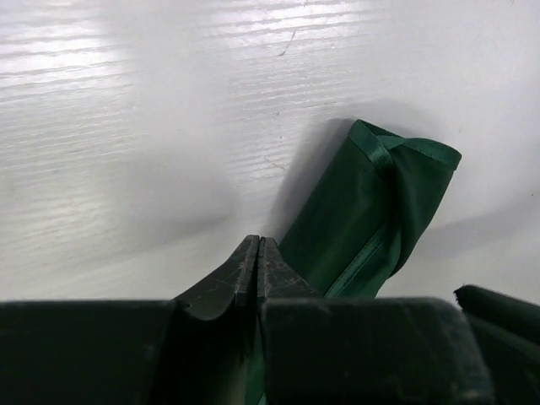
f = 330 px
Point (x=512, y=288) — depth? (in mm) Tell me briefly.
From the lens, point (x=512, y=288) is about 274 millimetres away.

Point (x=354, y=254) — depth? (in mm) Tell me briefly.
From the lens, point (x=354, y=254) is about 170 millimetres away.

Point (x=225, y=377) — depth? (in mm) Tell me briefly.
From the lens, point (x=225, y=377) is about 64 millimetres away.

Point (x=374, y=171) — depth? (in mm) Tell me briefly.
From the lens, point (x=374, y=171) is about 155 millimetres away.

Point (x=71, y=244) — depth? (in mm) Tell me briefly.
From the lens, point (x=71, y=244) is about 148 millimetres away.

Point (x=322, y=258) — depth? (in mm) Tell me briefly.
From the lens, point (x=322, y=258) is about 164 millimetres away.

